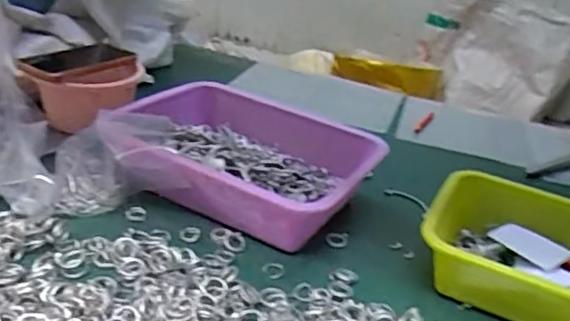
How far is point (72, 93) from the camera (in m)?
0.744
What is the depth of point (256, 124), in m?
0.633
